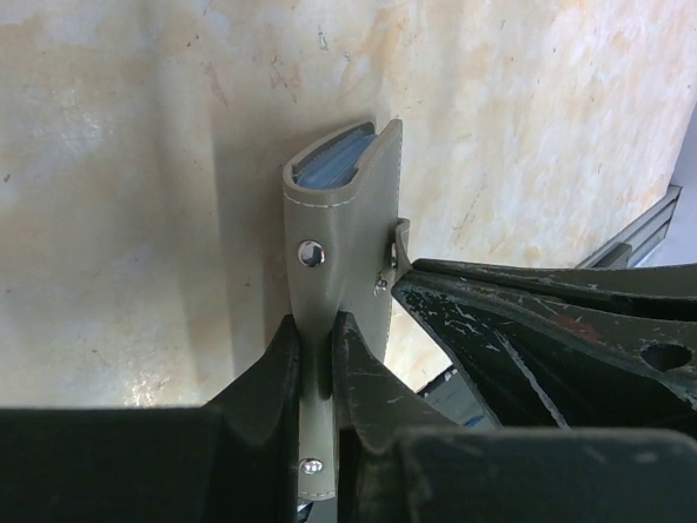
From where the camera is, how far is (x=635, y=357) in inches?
4.67

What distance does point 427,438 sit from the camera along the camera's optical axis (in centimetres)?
3.9

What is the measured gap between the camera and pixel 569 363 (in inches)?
5.54

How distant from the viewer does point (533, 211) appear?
1.052 feet

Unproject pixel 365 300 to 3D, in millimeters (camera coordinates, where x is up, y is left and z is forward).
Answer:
(-12, -5, 157)

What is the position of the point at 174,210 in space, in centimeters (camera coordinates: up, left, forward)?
(1.3, 4.5, 12.9)

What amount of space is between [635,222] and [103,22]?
1.854 feet

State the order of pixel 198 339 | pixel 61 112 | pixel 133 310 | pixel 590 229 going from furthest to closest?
pixel 590 229
pixel 198 339
pixel 133 310
pixel 61 112

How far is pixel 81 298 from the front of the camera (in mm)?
118

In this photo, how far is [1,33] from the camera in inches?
3.50

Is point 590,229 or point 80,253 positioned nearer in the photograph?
point 80,253

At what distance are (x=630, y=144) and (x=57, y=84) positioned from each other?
0.45 m

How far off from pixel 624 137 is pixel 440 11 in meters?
0.29

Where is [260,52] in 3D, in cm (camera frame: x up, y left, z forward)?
(5.5, 2.3, 13.3)

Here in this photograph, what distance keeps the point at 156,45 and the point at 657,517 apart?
120 mm

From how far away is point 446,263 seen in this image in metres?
0.17

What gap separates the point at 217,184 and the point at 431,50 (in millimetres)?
101

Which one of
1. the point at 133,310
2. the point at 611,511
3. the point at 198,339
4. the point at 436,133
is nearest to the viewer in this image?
the point at 611,511

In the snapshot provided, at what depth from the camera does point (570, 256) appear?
41.4 cm

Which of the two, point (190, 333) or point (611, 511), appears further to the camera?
point (190, 333)

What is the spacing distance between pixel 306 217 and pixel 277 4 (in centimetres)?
6.2

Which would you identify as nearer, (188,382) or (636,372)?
(636,372)

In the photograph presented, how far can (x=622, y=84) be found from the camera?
0.36m
